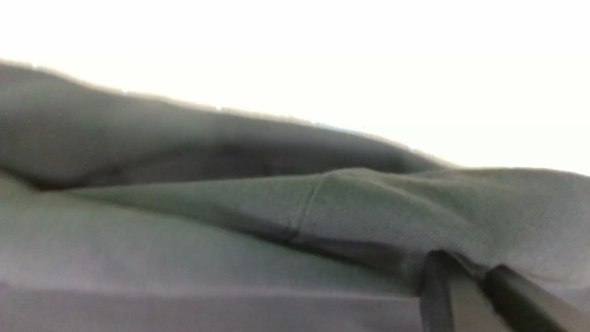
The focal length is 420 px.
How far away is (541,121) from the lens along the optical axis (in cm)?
18.8

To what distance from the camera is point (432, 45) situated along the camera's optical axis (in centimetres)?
19.0

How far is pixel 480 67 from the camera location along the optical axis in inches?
7.42

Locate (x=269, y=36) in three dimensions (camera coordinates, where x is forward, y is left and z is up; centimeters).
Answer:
(19.7, 1.6, 6.5)

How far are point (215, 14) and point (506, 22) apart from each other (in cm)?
13.4

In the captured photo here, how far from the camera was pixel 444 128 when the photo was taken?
0.632ft

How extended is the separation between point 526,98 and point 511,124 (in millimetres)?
13

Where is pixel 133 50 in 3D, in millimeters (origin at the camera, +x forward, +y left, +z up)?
(205, 83, 60)

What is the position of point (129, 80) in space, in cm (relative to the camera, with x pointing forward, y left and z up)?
(20.6, 8.5, 4.6)

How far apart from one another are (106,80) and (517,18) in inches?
7.67

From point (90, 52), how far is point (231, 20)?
0.072 metres

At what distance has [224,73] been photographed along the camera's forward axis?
201 millimetres

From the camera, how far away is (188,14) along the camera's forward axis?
0.200 metres

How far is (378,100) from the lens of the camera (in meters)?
0.194

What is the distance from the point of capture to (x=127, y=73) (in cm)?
20.6

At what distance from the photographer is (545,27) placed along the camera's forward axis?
18.5 centimetres

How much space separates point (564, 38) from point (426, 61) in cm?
6.0

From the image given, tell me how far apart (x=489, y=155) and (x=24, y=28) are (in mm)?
235
